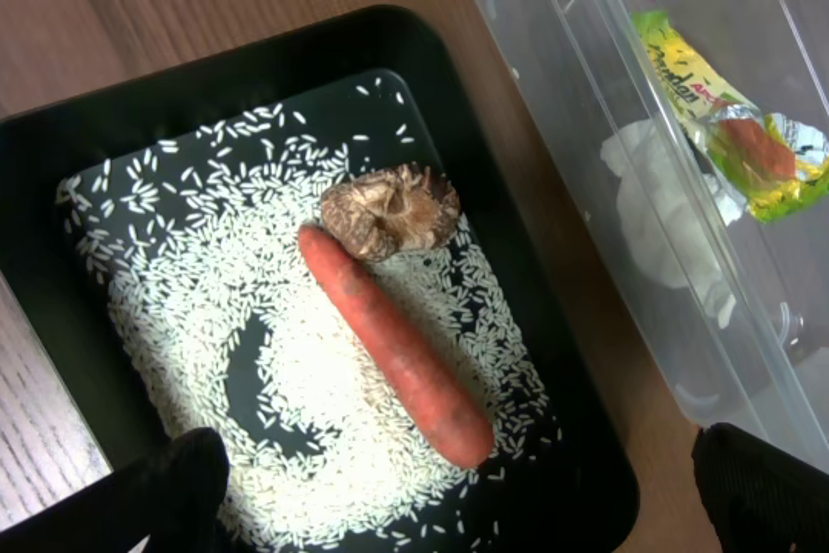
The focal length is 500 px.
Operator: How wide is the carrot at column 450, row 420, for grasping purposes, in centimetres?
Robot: around 2.3 centimetres
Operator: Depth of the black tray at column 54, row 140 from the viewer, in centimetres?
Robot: around 18.9 centimetres
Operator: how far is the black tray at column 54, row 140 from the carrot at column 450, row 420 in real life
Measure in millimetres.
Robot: around 194 millimetres
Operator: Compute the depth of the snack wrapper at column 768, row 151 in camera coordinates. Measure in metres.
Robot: around 0.230 metres
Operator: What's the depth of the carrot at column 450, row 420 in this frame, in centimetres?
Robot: around 22.4 centimetres
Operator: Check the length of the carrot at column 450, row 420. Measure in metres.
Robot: around 0.135 metres
